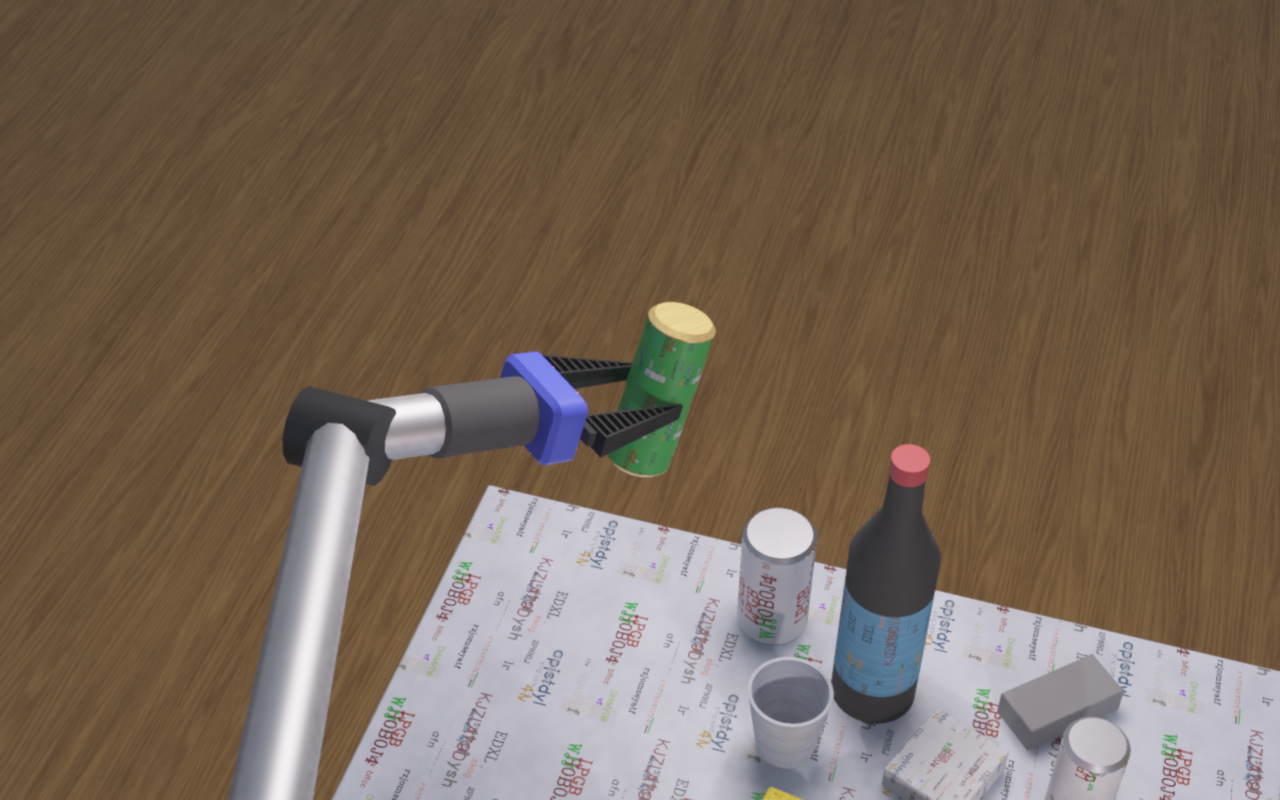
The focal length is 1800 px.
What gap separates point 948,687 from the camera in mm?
1622

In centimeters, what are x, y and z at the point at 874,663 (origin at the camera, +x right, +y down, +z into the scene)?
(20.0, 22.4, 153.4)

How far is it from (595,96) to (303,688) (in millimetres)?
3020

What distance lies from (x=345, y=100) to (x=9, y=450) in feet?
3.740

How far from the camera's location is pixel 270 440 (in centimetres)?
314.1

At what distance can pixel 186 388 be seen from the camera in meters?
3.232

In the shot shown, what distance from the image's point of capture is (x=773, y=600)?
1605mm

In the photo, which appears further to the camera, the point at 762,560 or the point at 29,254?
the point at 29,254

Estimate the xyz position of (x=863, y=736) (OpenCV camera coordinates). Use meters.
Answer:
(0.197, 0.296, 1.584)

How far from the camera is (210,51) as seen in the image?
399.2 cm

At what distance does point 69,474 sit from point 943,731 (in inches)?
77.57

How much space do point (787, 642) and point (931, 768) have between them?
0.189 meters

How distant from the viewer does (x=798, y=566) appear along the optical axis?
62.09 inches

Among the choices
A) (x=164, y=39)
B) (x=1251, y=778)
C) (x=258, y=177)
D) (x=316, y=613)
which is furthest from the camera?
(x=164, y=39)

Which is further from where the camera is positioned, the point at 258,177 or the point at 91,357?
the point at 258,177

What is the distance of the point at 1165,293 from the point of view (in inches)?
135.32

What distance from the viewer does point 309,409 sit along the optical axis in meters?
1.210
